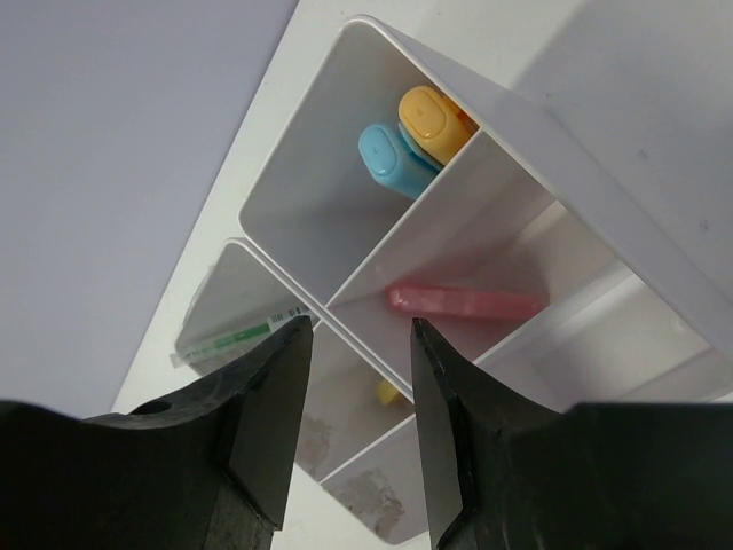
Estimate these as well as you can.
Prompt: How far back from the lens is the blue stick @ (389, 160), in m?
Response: 0.15 meters

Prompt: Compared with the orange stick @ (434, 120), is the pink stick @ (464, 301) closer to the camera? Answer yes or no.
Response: no

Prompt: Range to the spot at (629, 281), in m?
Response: 0.21 meters

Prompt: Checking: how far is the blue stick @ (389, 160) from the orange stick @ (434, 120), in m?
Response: 0.02 meters

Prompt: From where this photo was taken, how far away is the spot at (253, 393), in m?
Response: 0.09 meters

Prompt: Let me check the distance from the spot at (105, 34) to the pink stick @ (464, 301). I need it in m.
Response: 0.29 meters

